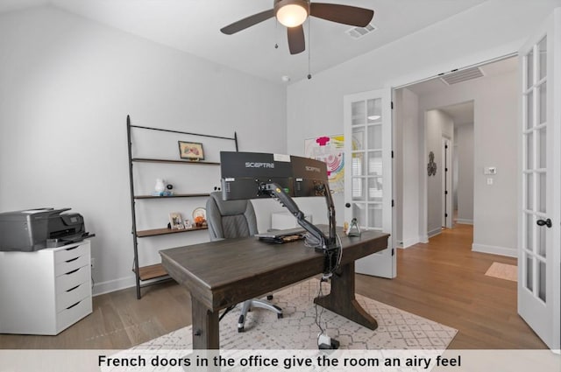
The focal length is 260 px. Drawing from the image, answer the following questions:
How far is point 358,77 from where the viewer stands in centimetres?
358

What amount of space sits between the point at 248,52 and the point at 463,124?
21.9 feet

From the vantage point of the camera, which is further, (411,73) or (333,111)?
(333,111)

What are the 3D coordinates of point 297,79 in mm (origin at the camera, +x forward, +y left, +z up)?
(4336, -290, 1815)

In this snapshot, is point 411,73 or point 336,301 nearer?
point 336,301

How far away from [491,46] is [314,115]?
2.30m

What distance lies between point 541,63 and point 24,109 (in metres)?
4.43

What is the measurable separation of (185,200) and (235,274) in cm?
248

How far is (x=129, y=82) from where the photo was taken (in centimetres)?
296

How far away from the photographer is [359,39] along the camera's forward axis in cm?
317

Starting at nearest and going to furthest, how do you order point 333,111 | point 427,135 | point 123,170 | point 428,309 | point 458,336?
1. point 458,336
2. point 428,309
3. point 123,170
4. point 333,111
5. point 427,135

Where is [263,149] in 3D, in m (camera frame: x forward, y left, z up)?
(4.30, 0.29, 0.62)

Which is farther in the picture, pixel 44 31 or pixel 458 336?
pixel 44 31

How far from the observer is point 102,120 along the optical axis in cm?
278

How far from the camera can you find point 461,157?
7109mm

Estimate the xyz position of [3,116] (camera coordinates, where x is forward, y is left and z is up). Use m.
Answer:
(2.31, 2.51, 0.63)

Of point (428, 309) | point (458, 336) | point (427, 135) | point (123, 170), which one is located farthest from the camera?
point (427, 135)

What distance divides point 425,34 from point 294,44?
167cm

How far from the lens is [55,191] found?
252cm

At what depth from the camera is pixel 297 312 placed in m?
2.34

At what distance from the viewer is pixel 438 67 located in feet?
9.29

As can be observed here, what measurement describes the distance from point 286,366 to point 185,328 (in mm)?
931

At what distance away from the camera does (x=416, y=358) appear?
5.57 ft
